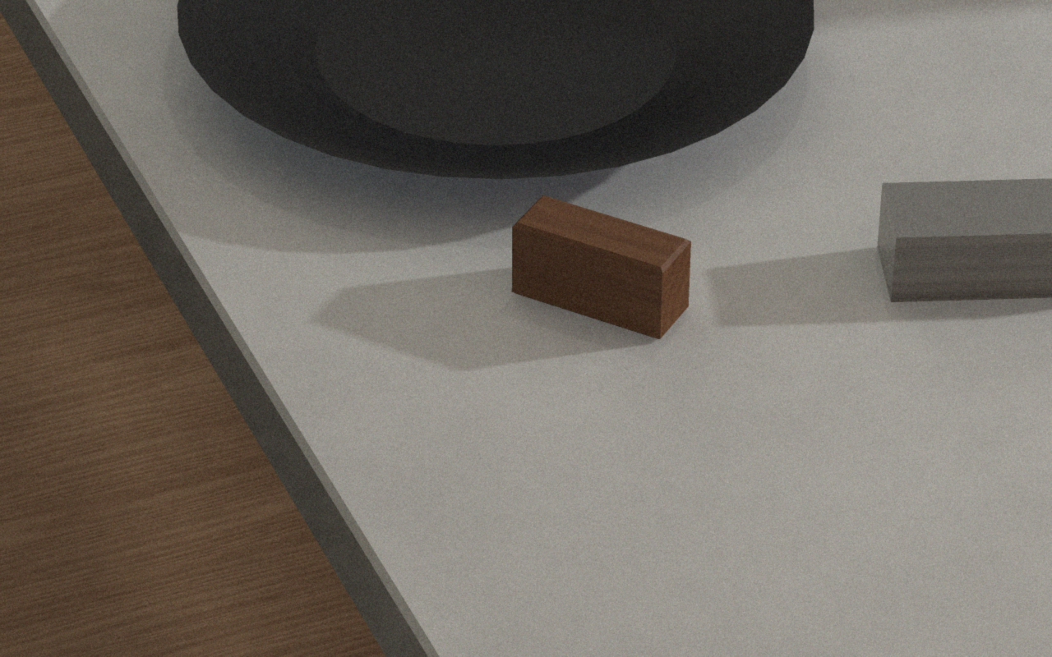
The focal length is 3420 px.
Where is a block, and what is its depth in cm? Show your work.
Pixel: (601, 266)
Opposite edges: (512, 240), (687, 293)
Size in the image = sqrt((687 - 512)^2 + (293 - 240)^2) = 183 px
Actual size: about 5.5 cm
Depth = focal length * actual size / size in the image = 3420 * 5.5 / 183 = 102.8 cm
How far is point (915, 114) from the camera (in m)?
1.12
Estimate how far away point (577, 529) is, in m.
0.95
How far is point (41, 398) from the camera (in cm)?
228.3
